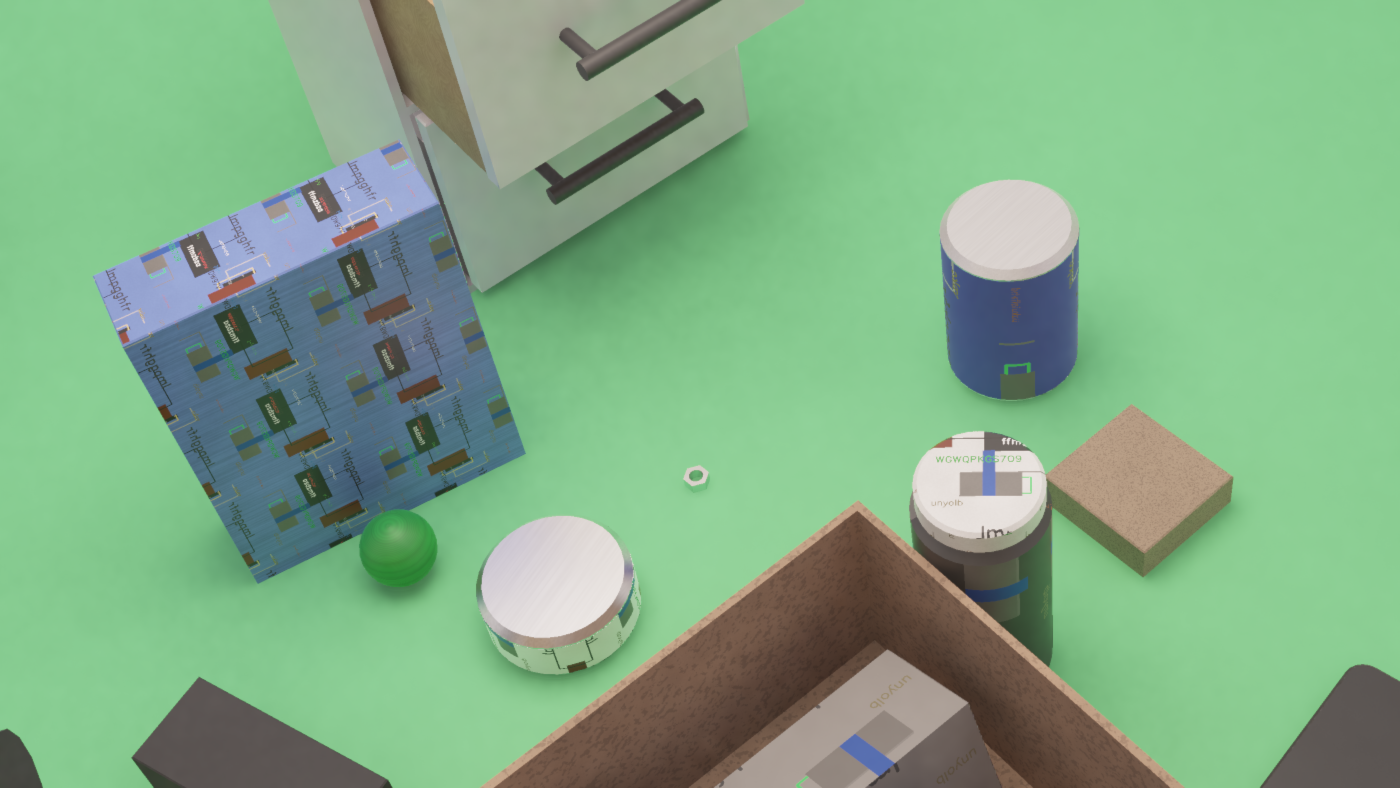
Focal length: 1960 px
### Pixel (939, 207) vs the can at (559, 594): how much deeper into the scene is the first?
~7.3 inches

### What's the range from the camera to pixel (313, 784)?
~37.8 inches

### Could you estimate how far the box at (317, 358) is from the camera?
~39.7 inches

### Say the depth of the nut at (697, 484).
~43.2 inches

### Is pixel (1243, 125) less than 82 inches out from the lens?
yes

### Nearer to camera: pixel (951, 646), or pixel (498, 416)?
pixel (951, 646)

